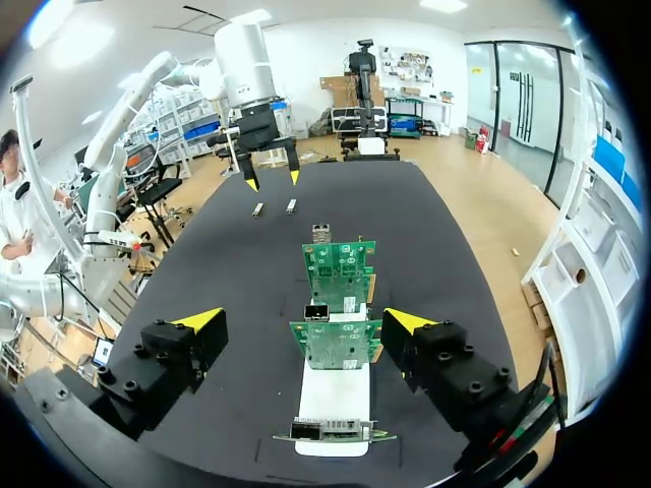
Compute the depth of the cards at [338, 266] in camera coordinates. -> Maybe 20.3 cm.
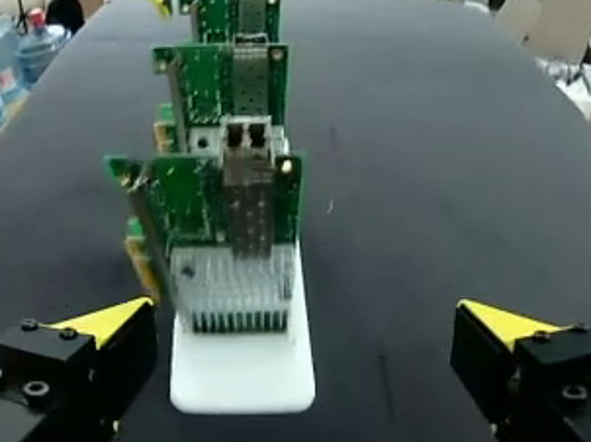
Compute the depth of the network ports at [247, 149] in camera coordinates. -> Maybe 11.4 cm.
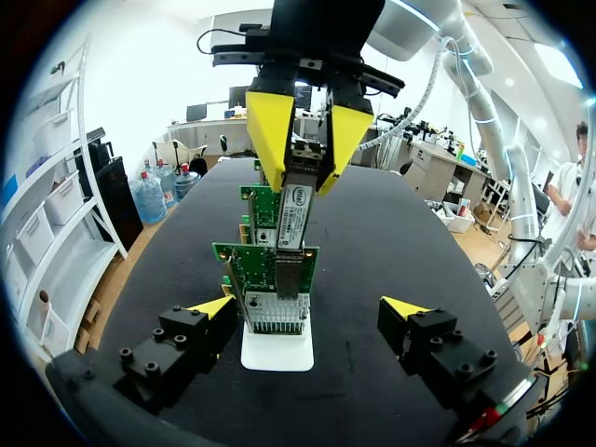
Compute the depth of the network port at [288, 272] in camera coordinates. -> Maybe 11.3 cm.
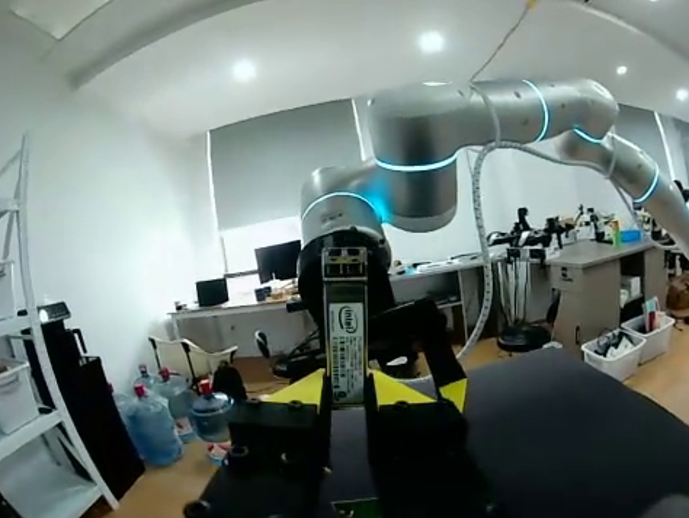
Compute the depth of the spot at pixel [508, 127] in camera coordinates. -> Maybe 31.2 cm.
